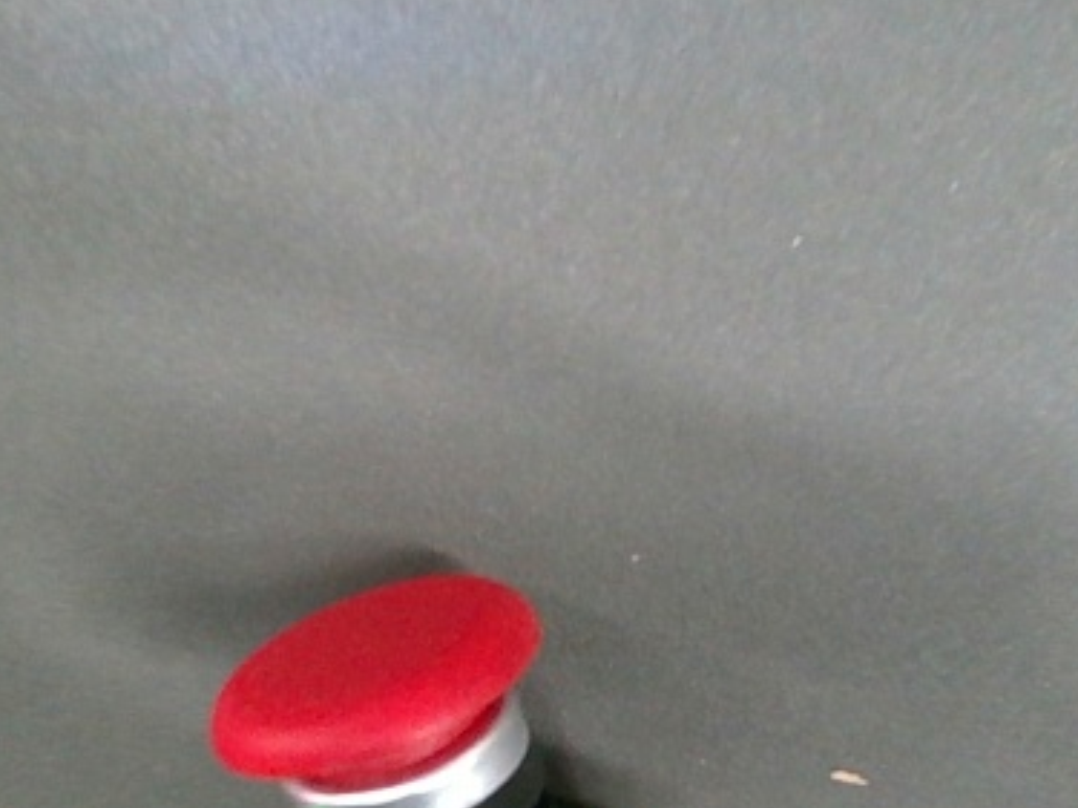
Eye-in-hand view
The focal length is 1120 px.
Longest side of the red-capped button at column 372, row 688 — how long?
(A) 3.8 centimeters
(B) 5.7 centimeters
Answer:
A
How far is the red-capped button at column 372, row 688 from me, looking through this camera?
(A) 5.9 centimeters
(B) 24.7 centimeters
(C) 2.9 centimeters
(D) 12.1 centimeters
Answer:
D
